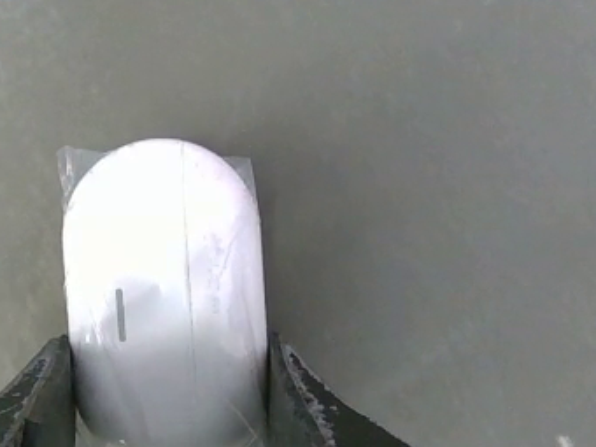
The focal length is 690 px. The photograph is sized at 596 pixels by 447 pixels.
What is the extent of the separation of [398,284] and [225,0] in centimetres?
7.4

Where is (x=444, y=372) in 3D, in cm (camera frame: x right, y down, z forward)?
(3.2, 3.3, 15.8)

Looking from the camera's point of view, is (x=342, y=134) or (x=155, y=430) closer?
(x=155, y=430)

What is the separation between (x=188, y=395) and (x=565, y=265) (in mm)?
90

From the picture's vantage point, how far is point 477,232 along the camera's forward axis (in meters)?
0.16

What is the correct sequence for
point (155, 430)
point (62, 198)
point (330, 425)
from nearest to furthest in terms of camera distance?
point (330, 425), point (155, 430), point (62, 198)

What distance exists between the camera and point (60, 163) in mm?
149

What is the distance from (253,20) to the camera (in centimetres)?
15.5

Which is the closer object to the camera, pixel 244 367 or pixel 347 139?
pixel 244 367

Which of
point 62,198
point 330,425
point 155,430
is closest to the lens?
point 330,425

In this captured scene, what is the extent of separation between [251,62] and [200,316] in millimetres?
61

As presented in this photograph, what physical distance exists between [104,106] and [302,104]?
1.74 inches

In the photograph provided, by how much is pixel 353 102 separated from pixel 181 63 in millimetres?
39

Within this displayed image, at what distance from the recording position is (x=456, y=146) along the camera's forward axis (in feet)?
0.52

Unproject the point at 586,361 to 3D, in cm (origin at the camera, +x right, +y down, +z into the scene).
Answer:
(6.4, 3.1, 16.2)

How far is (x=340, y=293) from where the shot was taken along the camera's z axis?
0.16 m

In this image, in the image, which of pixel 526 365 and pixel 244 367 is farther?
pixel 526 365

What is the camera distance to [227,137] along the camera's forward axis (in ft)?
0.50

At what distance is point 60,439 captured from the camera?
0.11 meters

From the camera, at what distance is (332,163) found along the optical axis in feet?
0.51

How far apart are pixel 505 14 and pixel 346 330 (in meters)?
0.08

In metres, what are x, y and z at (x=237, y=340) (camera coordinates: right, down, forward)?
(-0.011, 0.022, 0.127)

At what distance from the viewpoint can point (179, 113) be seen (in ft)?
0.50
